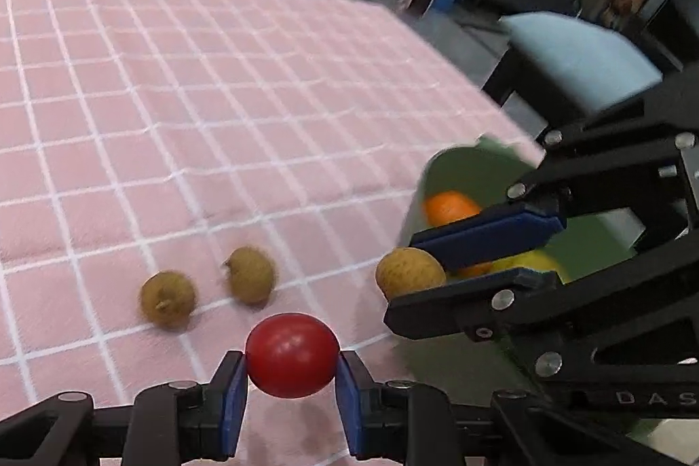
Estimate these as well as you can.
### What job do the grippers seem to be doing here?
They seem to be picking up fruit and putting it into a container.

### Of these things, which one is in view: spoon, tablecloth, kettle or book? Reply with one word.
Tablecloth

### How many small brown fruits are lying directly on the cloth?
There are two small brown fruits lying on the cloth.

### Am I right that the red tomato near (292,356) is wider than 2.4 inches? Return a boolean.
False

